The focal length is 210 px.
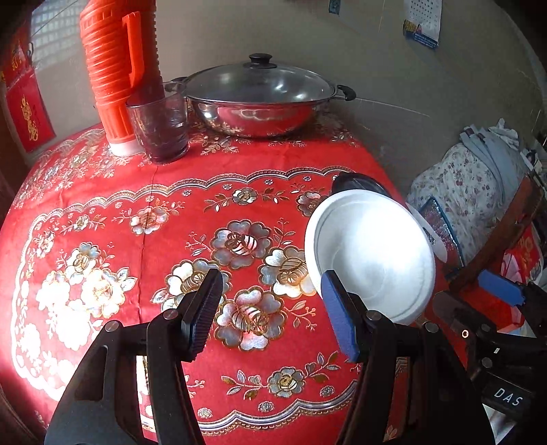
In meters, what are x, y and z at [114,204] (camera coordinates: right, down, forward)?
(-0.210, -0.026, 0.225)

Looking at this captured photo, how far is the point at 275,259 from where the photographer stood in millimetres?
202

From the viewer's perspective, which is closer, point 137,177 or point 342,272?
point 342,272

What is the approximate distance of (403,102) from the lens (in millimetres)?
525

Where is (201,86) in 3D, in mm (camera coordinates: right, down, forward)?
(-123, -245, 303)

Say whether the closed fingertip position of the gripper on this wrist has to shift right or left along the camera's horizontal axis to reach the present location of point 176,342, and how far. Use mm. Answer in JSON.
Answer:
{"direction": "left", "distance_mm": 36}

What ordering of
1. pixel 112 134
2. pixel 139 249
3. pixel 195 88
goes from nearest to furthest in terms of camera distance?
pixel 139 249, pixel 112 134, pixel 195 88

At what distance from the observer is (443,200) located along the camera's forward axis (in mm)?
713

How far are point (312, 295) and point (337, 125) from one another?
1.100 feet

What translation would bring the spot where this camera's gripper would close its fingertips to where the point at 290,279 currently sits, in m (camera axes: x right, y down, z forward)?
(0.018, 0.016, 0.058)

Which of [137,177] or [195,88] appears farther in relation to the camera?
[195,88]

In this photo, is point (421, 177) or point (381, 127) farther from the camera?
point (421, 177)

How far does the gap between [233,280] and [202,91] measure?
31.4 cm

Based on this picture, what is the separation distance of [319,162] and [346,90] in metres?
0.168

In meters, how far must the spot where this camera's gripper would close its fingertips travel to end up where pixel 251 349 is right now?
0.073

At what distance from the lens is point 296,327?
165 millimetres

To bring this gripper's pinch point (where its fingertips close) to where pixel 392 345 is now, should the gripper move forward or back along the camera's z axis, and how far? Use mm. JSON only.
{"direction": "back", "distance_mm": 74}

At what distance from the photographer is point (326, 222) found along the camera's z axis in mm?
180

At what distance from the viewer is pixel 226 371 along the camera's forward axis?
13.9cm

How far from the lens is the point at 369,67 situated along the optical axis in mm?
423

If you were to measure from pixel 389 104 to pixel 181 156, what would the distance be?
25.57 inches

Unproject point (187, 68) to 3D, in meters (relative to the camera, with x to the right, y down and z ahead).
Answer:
(-0.190, -0.353, 0.355)

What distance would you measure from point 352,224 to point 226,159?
0.623 feet

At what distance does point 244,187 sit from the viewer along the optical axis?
253mm

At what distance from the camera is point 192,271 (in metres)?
0.187

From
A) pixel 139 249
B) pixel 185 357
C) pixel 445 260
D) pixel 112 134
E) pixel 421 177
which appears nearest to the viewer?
pixel 185 357

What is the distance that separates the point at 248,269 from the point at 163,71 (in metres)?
0.474
